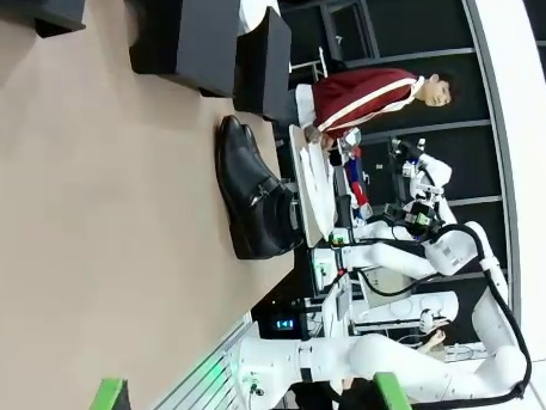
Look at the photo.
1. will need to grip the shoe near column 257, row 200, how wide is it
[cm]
It's about 10.7 cm across.
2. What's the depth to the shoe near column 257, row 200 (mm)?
Maybe 747 mm.
